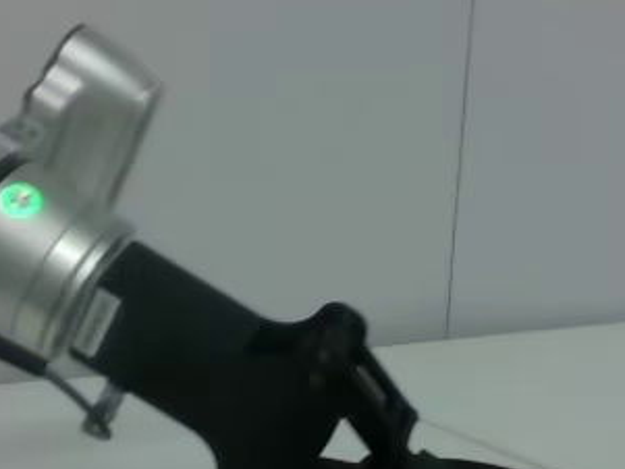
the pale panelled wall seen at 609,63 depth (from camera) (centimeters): 110.3
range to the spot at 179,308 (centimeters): 46.5
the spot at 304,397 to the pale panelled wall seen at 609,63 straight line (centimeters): 72.7
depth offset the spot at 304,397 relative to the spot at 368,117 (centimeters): -52.7
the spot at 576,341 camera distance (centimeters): 106.6
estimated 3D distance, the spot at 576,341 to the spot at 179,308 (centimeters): 66.3
